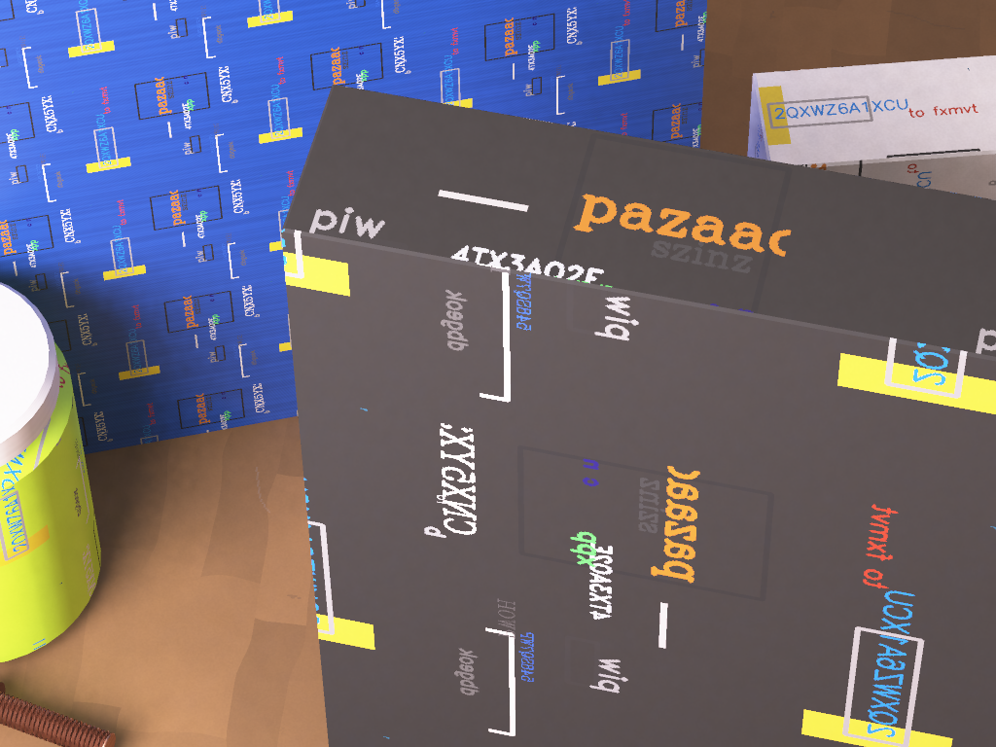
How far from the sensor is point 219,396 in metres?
1.253

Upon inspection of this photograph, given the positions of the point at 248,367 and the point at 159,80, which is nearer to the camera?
the point at 159,80

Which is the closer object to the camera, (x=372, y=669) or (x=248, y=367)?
(x=372, y=669)

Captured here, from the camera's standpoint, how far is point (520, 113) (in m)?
1.170

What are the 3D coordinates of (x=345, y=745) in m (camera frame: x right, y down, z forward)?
(-0.048, 0.117, 1.185)

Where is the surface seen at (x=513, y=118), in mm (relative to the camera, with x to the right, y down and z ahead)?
(4, -68, 1000)

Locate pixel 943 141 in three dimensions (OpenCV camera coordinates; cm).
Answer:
(13.0, -6.8, 110.1)

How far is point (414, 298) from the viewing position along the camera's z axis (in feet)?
3.243

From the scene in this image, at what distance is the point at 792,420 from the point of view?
3.255ft

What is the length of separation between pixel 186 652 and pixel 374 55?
21.3cm

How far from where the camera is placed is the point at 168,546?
1.242 meters

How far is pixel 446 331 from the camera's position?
3.270 ft

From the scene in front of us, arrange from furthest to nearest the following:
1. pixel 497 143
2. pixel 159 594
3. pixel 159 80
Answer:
pixel 159 594 → pixel 159 80 → pixel 497 143

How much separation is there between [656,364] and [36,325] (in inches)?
9.65

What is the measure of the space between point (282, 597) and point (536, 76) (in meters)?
0.197

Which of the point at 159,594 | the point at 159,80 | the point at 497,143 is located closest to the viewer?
the point at 497,143

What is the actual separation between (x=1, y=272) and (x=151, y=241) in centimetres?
4.8

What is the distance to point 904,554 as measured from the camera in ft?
3.377

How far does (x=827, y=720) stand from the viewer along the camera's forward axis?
1.106 meters

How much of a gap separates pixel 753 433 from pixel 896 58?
0.393m

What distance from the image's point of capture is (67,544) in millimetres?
1187

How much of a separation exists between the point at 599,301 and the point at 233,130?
0.214m
